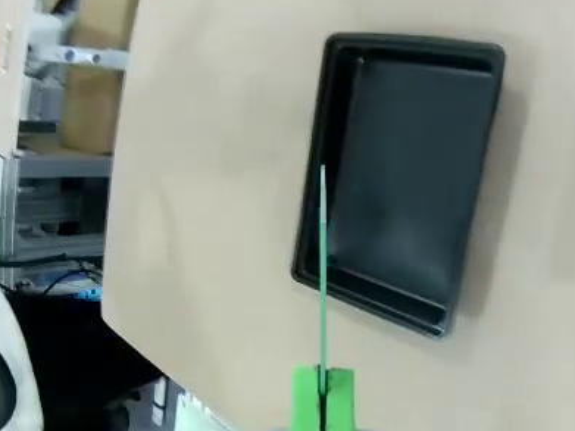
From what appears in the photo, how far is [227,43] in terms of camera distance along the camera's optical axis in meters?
0.491

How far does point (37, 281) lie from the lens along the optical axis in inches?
74.04

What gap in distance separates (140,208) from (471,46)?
0.422 m

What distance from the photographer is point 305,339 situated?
1.436 feet

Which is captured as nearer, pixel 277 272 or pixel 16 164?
pixel 277 272

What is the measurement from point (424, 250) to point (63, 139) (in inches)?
68.37

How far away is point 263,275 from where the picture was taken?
468 mm

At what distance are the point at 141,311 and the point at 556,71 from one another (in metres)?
0.508

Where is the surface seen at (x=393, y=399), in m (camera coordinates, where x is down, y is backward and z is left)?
(0.141, -0.381, -0.081)

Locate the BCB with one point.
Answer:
(321, 266)

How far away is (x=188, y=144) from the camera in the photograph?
0.532m

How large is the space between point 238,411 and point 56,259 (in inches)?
49.66

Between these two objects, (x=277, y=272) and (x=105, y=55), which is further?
(x=105, y=55)

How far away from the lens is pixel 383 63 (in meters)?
0.376

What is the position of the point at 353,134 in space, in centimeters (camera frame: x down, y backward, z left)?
(-6.2, -39.6, -5.0)

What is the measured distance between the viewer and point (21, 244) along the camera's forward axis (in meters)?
1.500

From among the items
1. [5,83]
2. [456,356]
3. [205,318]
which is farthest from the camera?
[5,83]

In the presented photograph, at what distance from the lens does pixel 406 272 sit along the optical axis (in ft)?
1.218
